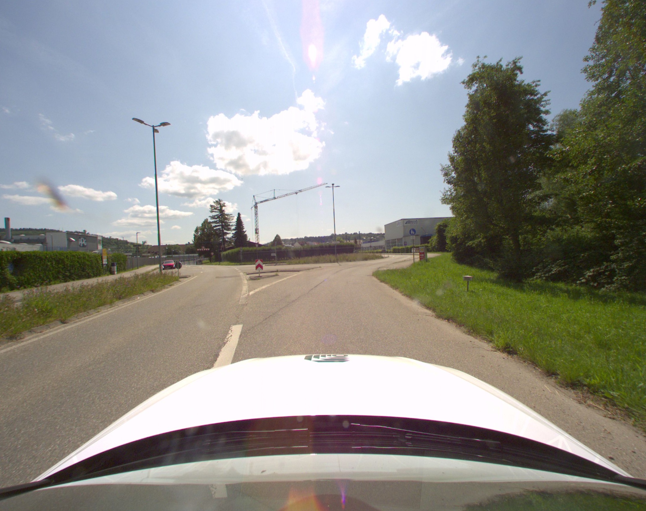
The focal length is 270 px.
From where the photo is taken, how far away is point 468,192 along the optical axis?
1387 centimetres

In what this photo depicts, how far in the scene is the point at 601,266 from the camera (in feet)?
39.7

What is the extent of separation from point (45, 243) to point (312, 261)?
82.3 metres

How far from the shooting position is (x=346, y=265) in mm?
28973

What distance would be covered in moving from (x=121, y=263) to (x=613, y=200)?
155ft

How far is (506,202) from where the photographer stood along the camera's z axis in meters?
12.4

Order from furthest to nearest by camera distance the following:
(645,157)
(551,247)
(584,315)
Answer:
1. (551,247)
2. (645,157)
3. (584,315)

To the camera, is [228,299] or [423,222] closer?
[228,299]

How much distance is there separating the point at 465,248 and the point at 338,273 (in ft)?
43.9

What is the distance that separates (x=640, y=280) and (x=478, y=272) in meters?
8.45

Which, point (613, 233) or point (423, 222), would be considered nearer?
point (613, 233)

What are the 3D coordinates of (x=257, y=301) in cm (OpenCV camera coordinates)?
(-216, 150, 881)

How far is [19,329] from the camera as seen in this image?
5.57 meters

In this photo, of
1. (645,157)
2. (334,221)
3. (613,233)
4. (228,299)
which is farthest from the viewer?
(334,221)

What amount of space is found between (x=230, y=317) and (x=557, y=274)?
656 inches

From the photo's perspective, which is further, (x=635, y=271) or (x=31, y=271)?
(x=31, y=271)

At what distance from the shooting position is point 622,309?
6453mm

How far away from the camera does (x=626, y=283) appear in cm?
1098

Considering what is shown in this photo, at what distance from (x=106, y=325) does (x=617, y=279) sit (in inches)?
737

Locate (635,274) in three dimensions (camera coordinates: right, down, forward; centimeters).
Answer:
(1229, 73, 1053)

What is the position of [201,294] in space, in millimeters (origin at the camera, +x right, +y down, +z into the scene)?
(-5102, 1613, 11172)

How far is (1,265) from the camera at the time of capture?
51.4 feet

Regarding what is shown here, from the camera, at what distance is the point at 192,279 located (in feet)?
65.8
